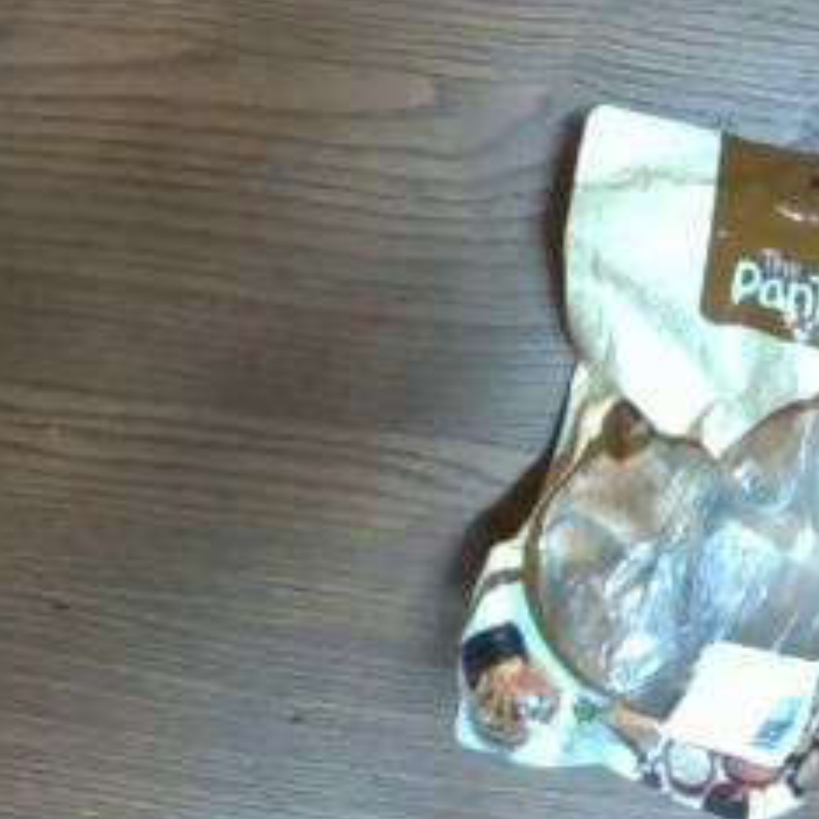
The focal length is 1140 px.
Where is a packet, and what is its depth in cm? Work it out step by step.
Pixel: (785, 278)
Endpoints: (662, 792), (815, 155)
Size in pixels = √((815 - 662)² + (792 - 155)²) = 655 px
Actual size ≈ 21.4 cm
Distance from the camera = focal length · actual size / size in pixels = 1140 · 21.4 / 655 = 37.2 cm
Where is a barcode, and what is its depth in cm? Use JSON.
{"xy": [778, 729], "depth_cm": 37.3}
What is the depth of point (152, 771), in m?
0.398
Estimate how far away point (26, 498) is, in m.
0.395
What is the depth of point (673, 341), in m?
0.362
